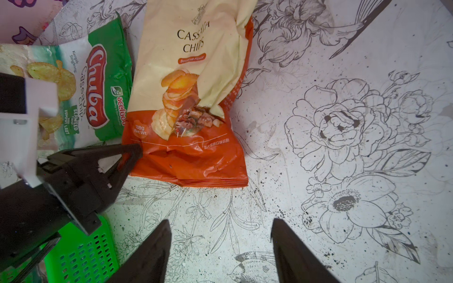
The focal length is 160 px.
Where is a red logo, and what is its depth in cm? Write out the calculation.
Pixel: (96, 61)
Endpoints: (95, 45), (98, 128)
Size in pixels = √((98 − 95)² + (128 − 45)²) = 83 px
Real size ≈ 14.1 cm
Distance from the camera = focal length × real size / size in pixels = 160 × 14.1 / 83 = 27.2 cm
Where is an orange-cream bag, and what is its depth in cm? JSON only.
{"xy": [195, 43], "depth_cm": 19.6}
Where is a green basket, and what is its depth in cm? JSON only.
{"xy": [81, 260], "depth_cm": 21.6}
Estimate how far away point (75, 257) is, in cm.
21.2
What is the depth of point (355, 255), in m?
0.179
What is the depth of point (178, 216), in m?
0.243
